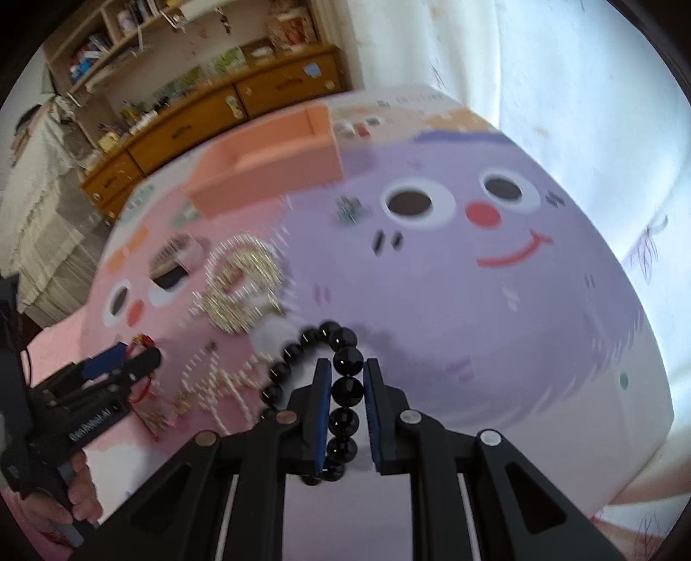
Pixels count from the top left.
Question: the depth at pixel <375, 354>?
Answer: That's 16.4 centimeters.

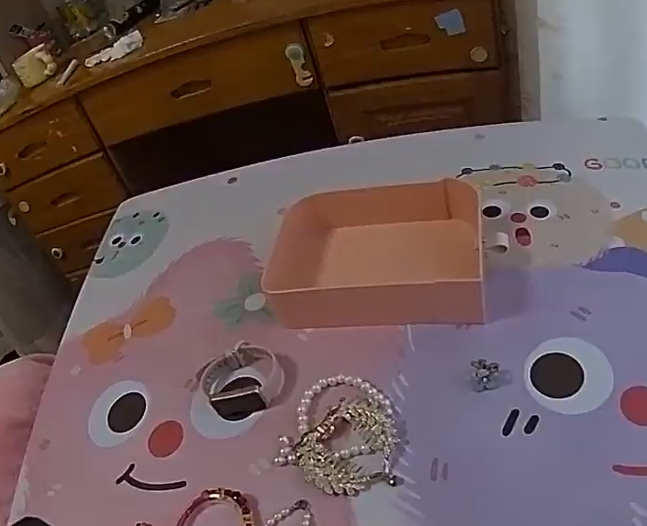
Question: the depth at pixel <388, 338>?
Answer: That's 44.2 centimeters.

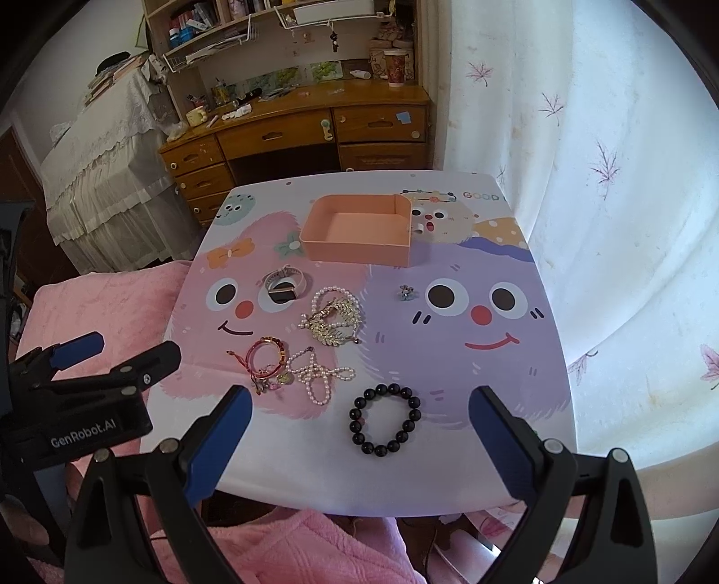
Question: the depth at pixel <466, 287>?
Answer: That's 40.4 centimeters.

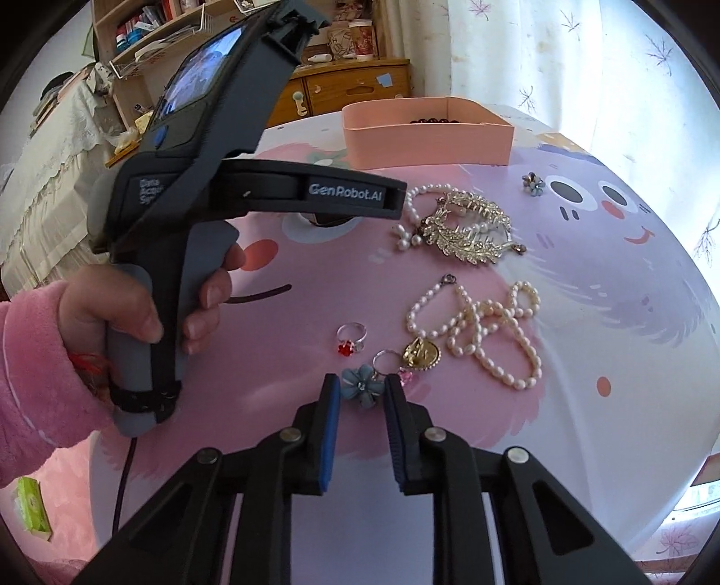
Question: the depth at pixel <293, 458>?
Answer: That's 6.8 centimeters.

